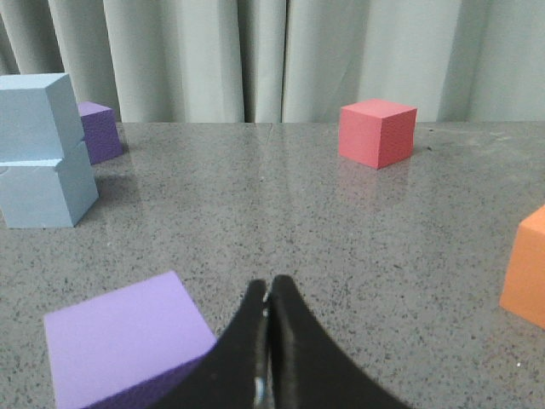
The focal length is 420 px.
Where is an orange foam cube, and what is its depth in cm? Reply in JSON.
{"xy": [375, 127], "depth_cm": 45.4}
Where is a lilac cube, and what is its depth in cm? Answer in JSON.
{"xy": [123, 345], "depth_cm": 17.3}
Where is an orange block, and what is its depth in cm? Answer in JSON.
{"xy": [523, 297], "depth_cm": 25.7}
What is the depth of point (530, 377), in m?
0.223
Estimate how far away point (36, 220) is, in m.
0.376
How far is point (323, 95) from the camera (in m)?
0.625
